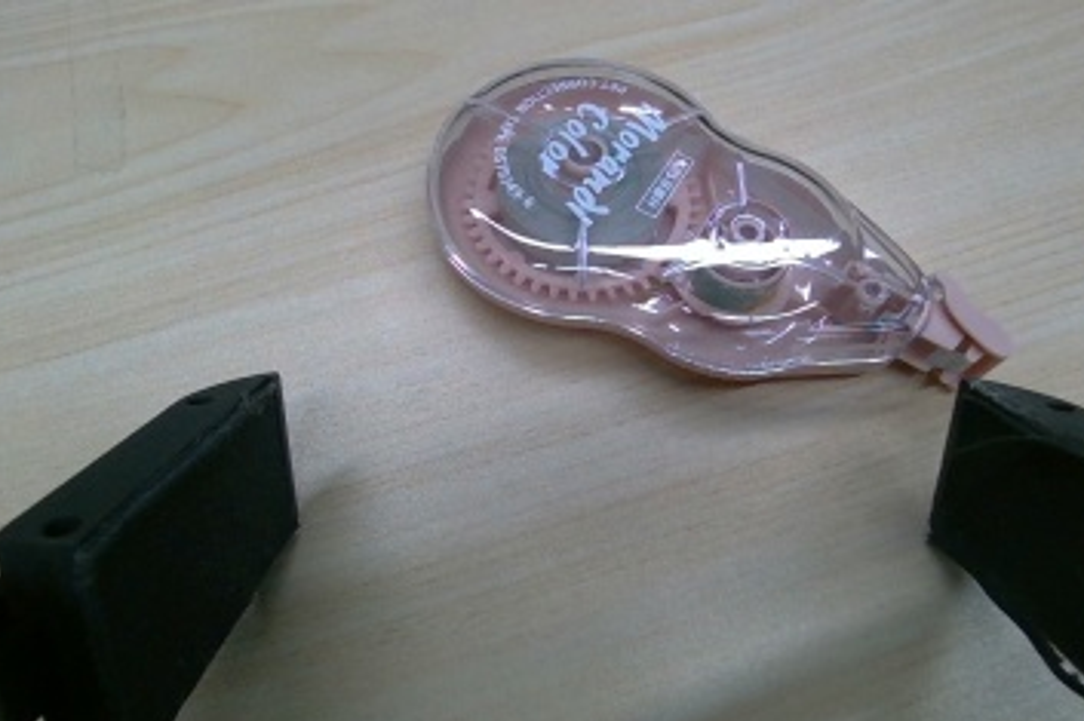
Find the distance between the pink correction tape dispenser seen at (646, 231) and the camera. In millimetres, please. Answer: 105 mm.
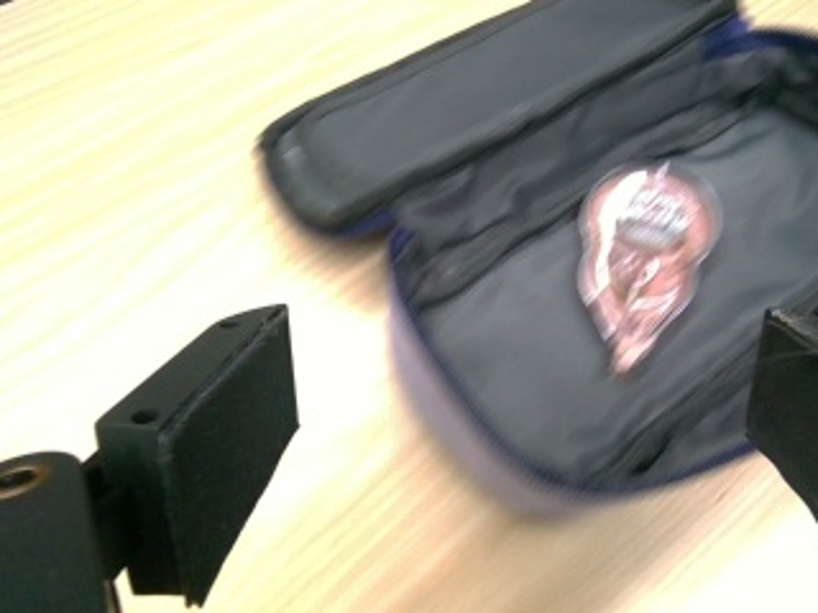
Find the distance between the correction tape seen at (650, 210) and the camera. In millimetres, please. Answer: 232 mm.
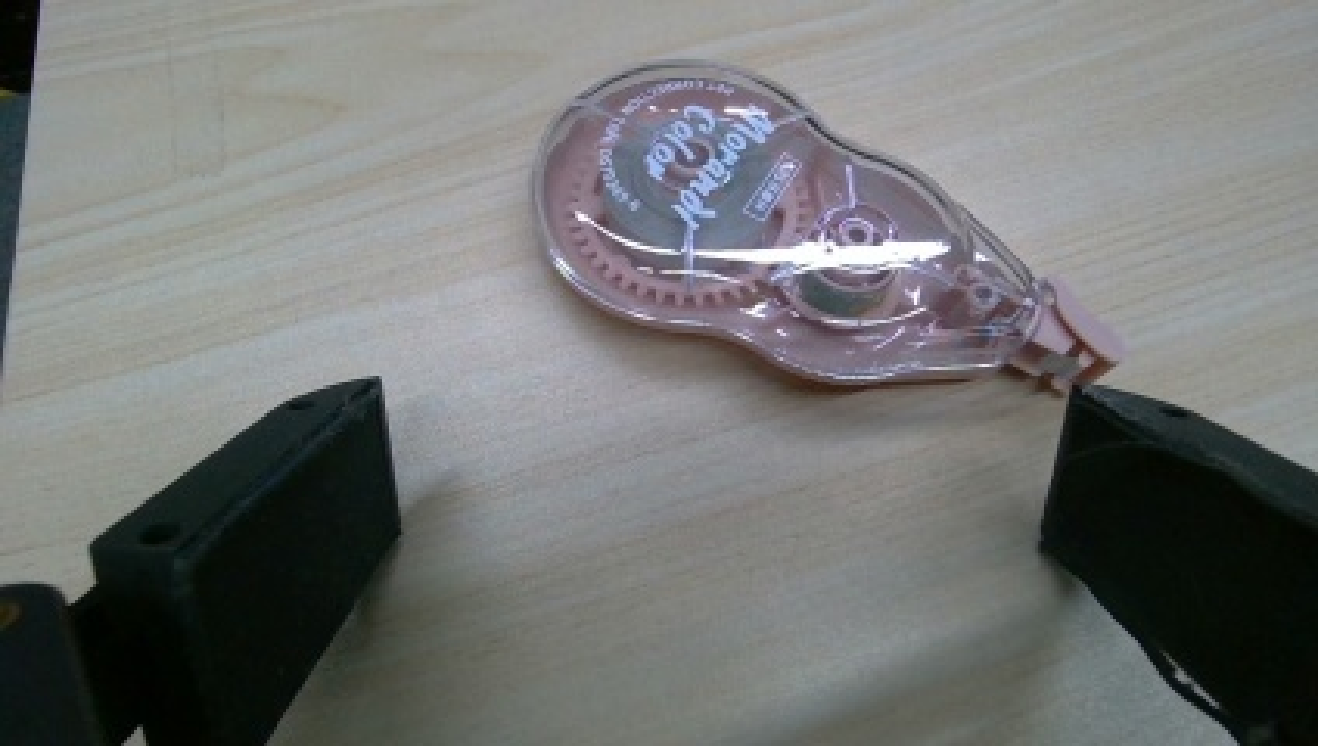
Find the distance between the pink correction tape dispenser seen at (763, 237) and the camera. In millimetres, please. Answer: 105 mm.
